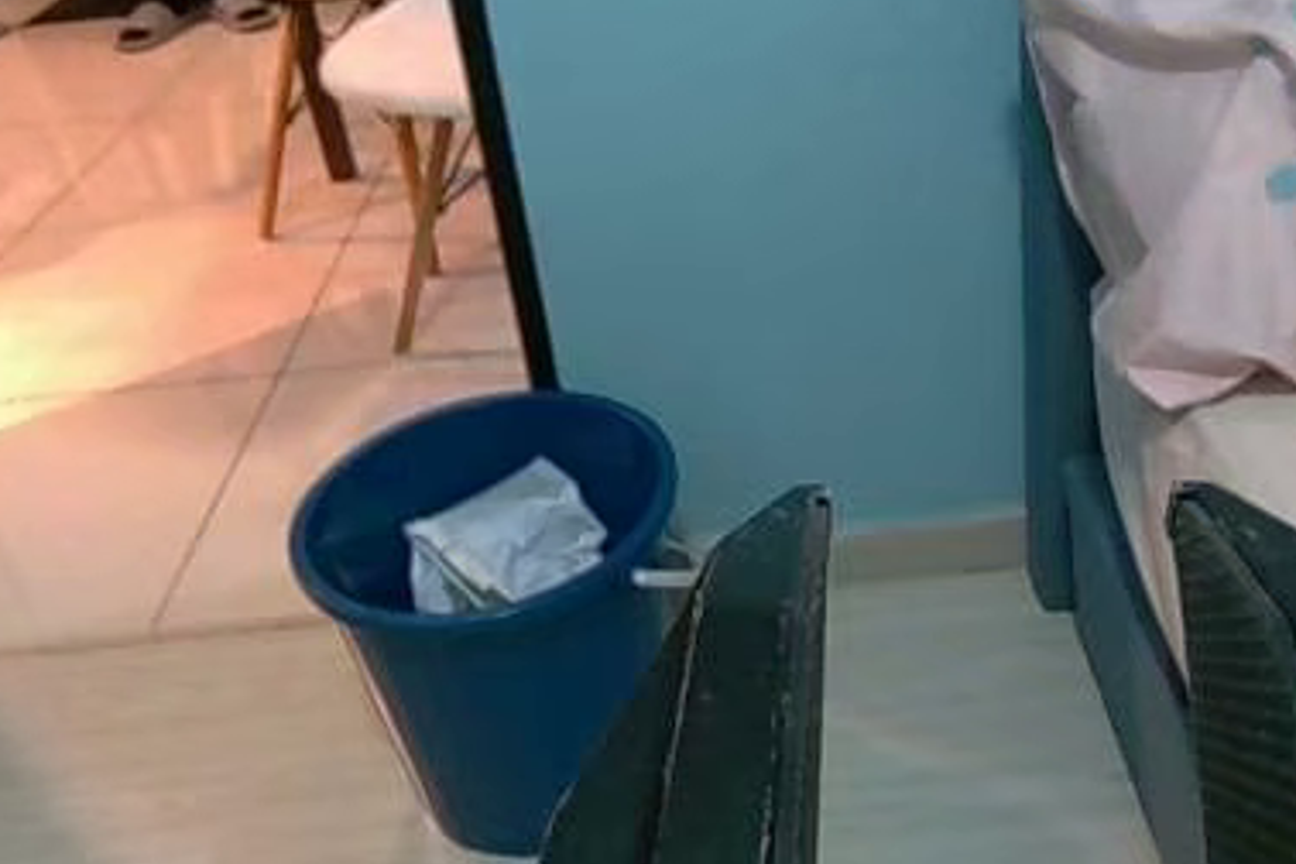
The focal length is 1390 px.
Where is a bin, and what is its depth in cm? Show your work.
Position in the image: (498, 697)
Edge pixels: (375, 688), (663, 528)
Span in pixels = sqrt((663 - 375)**2 + (688 - 528)**2) = 329 px
Physical span ~ 24.1 cm
Depth = focal length * physical span / span in pixels = 1390 * 24.1 / 329 = 101.8 cm
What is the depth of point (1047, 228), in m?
1.095
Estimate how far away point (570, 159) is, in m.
1.114
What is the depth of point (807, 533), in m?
0.101
